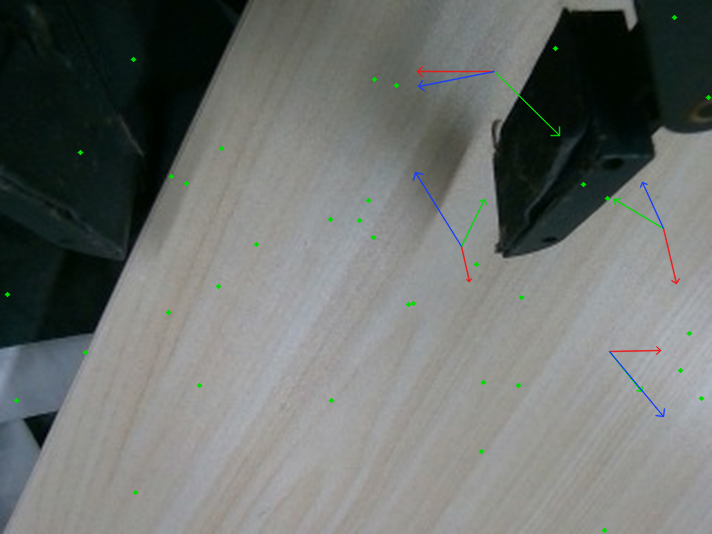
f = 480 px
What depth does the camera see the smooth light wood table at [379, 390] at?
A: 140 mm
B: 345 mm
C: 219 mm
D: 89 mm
A
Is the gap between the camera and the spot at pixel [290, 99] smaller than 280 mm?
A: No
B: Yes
B
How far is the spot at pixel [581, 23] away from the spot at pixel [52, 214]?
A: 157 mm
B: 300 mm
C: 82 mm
C
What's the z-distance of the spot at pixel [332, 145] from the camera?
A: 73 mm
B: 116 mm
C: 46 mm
B
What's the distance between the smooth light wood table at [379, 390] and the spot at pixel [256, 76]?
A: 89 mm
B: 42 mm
A
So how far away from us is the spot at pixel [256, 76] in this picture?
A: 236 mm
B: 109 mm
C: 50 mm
B
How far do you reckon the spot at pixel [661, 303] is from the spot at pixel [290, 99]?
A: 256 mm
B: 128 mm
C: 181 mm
B
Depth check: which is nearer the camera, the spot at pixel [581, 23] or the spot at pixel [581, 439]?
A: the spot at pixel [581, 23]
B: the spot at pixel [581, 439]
A
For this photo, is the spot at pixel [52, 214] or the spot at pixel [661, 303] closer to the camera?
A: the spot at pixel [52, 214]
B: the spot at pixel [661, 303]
A
